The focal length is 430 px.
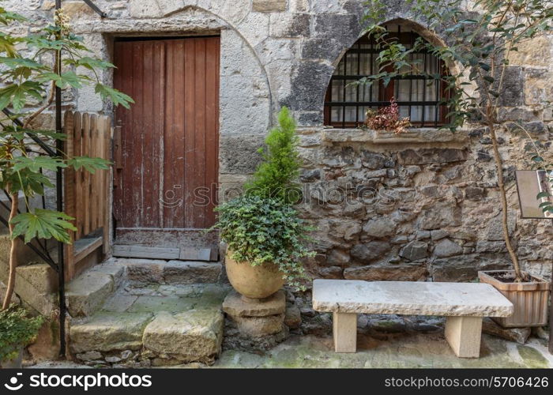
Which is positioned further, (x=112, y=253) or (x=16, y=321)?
(x=112, y=253)

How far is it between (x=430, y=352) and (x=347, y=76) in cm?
225

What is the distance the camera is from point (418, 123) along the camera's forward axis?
3715 mm

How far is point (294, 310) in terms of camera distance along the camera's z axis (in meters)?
3.32

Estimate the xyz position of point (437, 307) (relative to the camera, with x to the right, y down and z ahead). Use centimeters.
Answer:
(104, 71, 279)

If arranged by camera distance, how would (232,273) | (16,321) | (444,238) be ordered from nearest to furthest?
(16,321), (232,273), (444,238)

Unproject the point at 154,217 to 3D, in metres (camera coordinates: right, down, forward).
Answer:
(-1.08, 0.18, 3.80)

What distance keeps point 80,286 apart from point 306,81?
7.46 ft

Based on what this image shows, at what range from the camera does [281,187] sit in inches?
123

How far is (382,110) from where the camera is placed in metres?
3.55

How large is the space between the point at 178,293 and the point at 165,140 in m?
1.32

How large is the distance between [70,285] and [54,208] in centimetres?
94

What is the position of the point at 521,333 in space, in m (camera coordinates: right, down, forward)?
(1.73, 0.96, 3.04)

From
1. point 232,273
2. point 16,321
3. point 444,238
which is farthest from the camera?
point 444,238

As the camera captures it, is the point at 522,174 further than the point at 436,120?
No

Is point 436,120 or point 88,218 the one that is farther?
point 436,120

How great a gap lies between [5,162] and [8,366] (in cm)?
117

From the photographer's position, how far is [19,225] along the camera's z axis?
2.27 metres

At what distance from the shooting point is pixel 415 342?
3078mm

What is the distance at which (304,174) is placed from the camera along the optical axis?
11.5 feet

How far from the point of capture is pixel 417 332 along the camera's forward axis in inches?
128

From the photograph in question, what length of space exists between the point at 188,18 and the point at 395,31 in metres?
1.73

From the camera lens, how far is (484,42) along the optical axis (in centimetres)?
342
